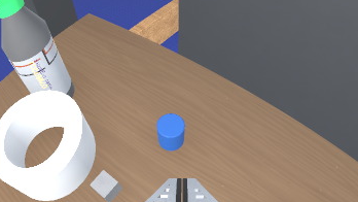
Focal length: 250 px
What distance along the pointing axis separates the jaws from the cylinder (cm)? A rough figure will do. Reply in plain English.
12 centimeters along the approach axis.
What is the fingertip distance to the cube at (106, 186) (cm)? A rough figure will do. Reply in plain English.
The fingertips are 12 centimeters from the cube at (106, 186).
Am I, at my fingertips, closer than 40 centimeters to the roll of tape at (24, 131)? Answer yes or no.
yes
The distance from the gripper fingertips to the bottle at (31, 47) is what (cm)? A rough figure will do. Reply in plain English.
roughly 21 centimeters
Where do I need to move, side to side and up and down, to be pointing at the cylinder (cm)? A rough figure will do. Reply in plain English.
1 centimeter left and 0 centimeters up, then it's aligned.
